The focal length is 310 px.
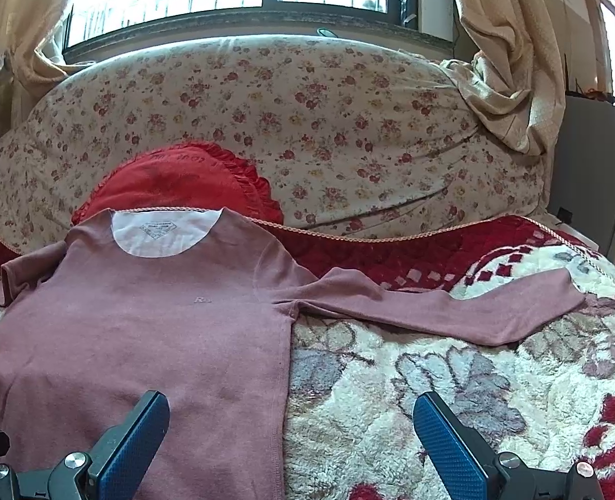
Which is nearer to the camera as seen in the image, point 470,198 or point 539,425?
point 539,425

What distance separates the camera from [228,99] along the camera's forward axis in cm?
60.8

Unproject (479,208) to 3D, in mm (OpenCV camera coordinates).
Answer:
(386, -108, 617)

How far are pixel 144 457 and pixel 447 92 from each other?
81.4 cm

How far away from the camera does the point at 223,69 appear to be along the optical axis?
604 millimetres

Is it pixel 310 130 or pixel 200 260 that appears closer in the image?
pixel 200 260

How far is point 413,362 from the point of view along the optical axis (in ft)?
0.906

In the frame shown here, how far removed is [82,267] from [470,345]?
52.4cm

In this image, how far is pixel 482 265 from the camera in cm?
43.3

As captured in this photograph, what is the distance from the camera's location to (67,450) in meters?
0.136

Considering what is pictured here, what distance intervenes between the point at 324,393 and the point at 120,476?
192 mm

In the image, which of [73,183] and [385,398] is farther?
[73,183]

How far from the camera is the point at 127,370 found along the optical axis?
214 mm

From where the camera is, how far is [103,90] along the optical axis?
0.590 metres

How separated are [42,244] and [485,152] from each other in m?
1.082

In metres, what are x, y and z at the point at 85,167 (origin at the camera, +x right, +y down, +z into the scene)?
(-0.529, -0.231, 0.597)

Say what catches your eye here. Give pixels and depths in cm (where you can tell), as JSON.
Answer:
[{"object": "floral red-and-cream blanket", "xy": [459, 394], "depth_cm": 22.6}, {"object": "red frilled cushion", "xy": [179, 179], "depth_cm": 48.3}, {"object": "grey cabinet", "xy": [604, 179]}, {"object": "flowered bolster", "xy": [284, 119], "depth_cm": 62.3}]

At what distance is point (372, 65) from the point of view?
0.620 metres
